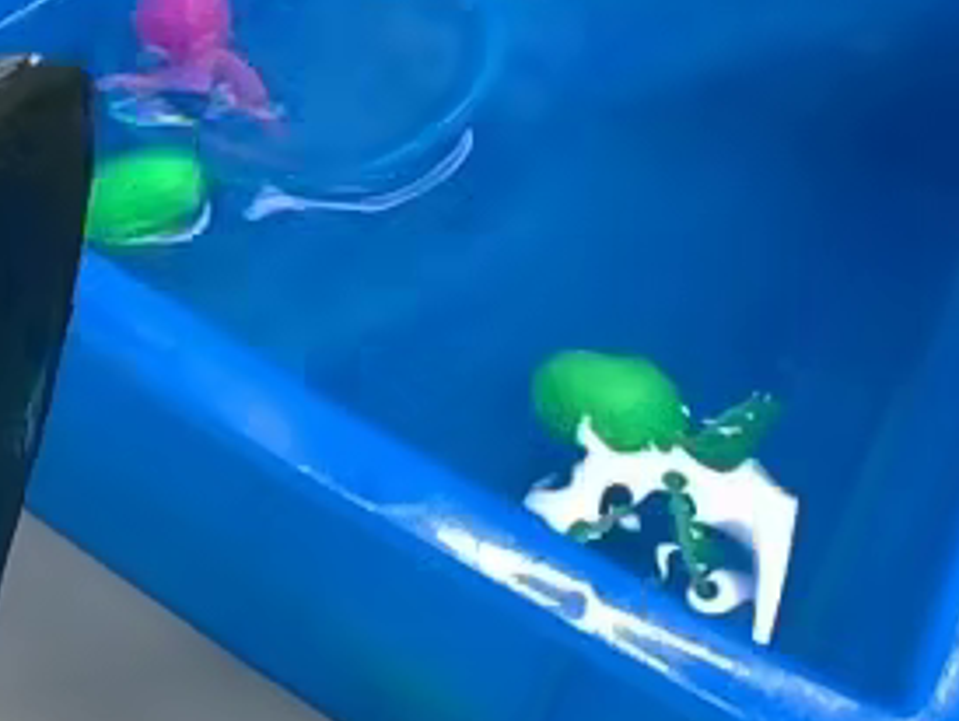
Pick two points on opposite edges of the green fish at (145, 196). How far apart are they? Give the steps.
Actual size ≈ 1.5 cm
Endpoints: (139, 151), (152, 244)
Size in the image = √((152 − 139)² + (244 − 151)²) = 94 px
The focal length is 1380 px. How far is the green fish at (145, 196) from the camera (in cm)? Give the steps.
Distance from the camera = focal length × actual size ÷ size in the image = 1380 × 1.5 ÷ 94 = 22.0 cm
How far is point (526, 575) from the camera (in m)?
0.126
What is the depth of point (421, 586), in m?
0.142
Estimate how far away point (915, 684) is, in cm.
12.8
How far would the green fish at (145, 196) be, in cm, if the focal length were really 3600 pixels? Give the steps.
Distance from the camera = focal length × actual size ÷ size in the image = 3600 × 1.5 ÷ 94 = 57.4 cm
